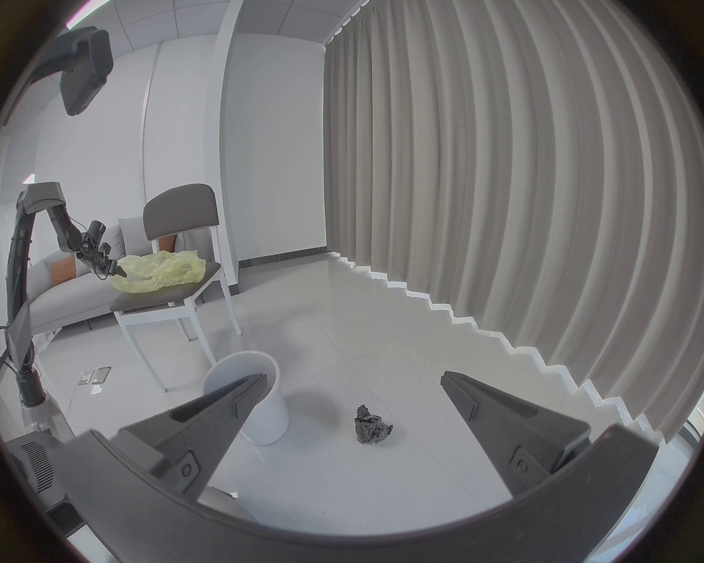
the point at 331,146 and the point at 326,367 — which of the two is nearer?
the point at 326,367

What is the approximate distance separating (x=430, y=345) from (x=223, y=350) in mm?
1065

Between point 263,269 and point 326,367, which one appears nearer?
point 326,367

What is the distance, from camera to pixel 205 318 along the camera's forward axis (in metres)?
1.100

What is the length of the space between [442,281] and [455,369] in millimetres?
581

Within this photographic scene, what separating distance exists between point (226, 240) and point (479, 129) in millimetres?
1736

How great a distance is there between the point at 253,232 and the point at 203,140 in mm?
1150

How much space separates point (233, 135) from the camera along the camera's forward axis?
4.923 feet

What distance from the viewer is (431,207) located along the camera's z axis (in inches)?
44.24

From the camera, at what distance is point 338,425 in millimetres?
539

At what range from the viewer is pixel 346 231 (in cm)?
204.7

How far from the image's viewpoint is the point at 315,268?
78.68 inches

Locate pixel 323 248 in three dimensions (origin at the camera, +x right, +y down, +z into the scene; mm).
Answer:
(-381, -455, 2519)

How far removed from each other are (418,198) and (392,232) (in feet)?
1.115

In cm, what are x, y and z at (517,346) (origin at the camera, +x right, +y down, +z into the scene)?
(83.7, 32.2, 73.5)

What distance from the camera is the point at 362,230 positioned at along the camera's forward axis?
177.3 centimetres

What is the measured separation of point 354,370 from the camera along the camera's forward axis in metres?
0.768

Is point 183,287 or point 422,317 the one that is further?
point 422,317

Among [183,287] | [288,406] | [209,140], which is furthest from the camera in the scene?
[209,140]

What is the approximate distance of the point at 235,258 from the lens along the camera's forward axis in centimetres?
169.2

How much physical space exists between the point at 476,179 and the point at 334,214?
1688 millimetres

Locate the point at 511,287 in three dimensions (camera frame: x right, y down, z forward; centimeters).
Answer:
(80.2, 2.7, 77.4)

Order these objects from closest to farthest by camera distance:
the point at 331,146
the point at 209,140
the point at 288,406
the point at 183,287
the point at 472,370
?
the point at 183,287, the point at 288,406, the point at 472,370, the point at 209,140, the point at 331,146
